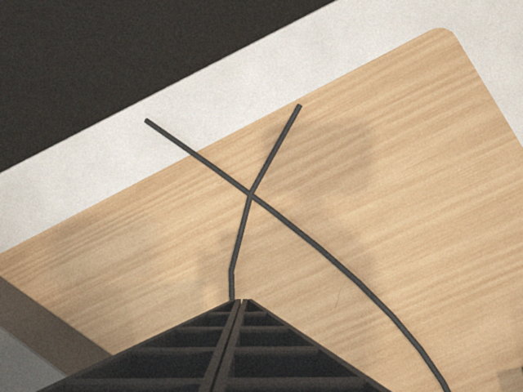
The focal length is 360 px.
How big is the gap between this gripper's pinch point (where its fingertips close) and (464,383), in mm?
148

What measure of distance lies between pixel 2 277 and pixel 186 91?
18.3 centimetres

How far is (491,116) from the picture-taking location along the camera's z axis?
21.1cm

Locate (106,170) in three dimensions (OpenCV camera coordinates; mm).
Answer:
(-107, -17, 246)

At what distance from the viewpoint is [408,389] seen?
0.674 feet

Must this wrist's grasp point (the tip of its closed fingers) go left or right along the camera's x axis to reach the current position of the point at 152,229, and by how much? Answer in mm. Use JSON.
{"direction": "left", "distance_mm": 65}

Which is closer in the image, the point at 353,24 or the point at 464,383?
the point at 464,383

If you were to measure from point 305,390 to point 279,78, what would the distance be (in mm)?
201

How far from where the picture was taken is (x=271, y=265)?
223mm

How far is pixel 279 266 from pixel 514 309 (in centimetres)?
13.4

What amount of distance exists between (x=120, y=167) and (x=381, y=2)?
0.661 feet

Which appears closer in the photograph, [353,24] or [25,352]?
[25,352]

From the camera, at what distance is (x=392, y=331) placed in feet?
0.687

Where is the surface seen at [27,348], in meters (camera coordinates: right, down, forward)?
(-0.132, 0.086, 0.201)

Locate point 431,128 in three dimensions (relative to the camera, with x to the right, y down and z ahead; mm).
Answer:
(102, -40, 215)

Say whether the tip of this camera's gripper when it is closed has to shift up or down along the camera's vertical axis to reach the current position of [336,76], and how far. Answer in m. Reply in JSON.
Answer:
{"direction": "up", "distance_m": 0.124}

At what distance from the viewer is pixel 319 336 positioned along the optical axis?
21.5 cm

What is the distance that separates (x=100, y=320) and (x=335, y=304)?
0.154m

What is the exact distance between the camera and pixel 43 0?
54.2 cm

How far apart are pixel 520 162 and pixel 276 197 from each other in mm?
142

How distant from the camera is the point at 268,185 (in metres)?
0.228

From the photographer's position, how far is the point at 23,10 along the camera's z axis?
1.788 ft

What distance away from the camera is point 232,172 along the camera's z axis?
0.232 m

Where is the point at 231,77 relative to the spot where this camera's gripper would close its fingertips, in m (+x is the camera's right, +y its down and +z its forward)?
(-0.013, -0.127, 0.098)
